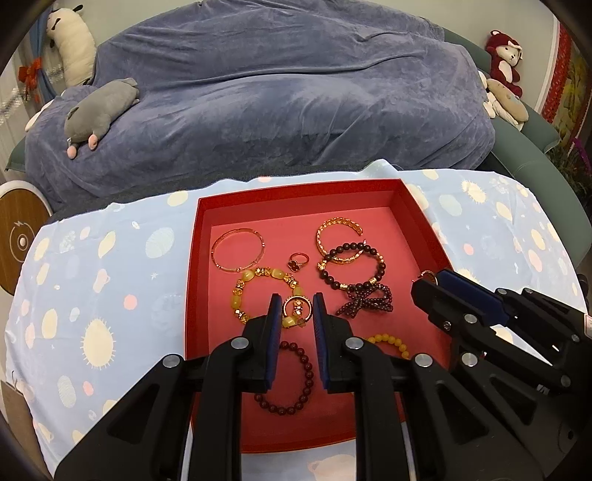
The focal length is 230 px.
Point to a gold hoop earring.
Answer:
[296,308]

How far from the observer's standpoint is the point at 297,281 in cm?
22.4

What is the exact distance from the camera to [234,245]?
25.1 centimetres

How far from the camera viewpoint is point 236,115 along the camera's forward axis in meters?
0.62

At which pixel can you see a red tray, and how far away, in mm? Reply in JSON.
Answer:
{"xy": [418, 211], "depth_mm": 226}

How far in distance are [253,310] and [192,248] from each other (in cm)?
8.2

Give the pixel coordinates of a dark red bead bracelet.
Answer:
[296, 377]

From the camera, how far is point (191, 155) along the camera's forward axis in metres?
0.65

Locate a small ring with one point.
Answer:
(297, 260)

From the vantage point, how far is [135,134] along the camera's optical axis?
578 millimetres

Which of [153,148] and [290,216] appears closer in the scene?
[290,216]

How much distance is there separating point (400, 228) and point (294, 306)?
0.16 metres

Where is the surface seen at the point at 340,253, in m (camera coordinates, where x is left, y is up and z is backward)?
(-0.046, -0.013, -0.236)

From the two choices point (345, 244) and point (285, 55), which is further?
point (285, 55)

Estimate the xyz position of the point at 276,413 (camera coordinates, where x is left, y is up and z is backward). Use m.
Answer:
(0.017, -0.146, -0.151)

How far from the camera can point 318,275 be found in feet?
0.76

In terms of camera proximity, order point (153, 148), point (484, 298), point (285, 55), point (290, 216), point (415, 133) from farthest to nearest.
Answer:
point (285, 55) > point (415, 133) > point (153, 148) > point (290, 216) > point (484, 298)

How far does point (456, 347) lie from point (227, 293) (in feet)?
0.66

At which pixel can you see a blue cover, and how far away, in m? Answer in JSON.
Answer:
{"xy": [278, 93], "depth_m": 0.654}

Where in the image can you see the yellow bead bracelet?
(244,281)

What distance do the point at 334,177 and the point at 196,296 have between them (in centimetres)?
24.4

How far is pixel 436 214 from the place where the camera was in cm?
28.9

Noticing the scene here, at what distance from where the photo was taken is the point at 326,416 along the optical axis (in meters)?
0.15
